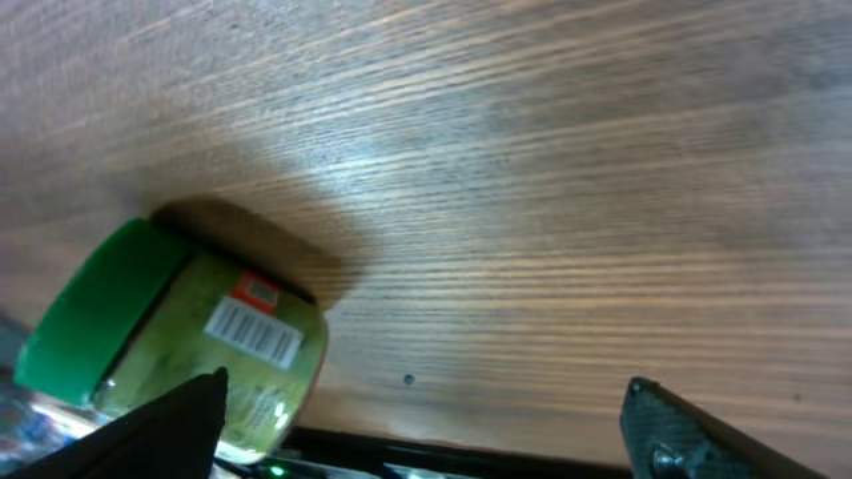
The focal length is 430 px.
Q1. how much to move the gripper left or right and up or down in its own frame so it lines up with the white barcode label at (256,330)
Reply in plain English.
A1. To center the white barcode label at (256,330) on the tool axis, the gripper moves 6.1 centimeters to the left and 2.5 centimeters down.

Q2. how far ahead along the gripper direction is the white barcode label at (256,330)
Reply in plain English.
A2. Depth-wise, along the approach, the white barcode label at (256,330) lies in front of the fingers by 5.7 centimeters.

